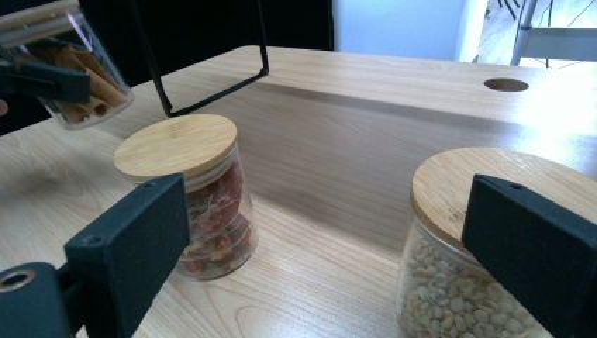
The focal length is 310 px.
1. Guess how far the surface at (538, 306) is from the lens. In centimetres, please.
6.6cm
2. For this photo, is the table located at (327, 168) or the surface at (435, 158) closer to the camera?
the surface at (435, 158)
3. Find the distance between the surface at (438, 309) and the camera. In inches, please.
4.9in
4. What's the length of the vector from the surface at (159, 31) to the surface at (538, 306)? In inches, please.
55.9in
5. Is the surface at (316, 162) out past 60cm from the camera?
no
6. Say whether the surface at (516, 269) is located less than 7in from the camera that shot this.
yes
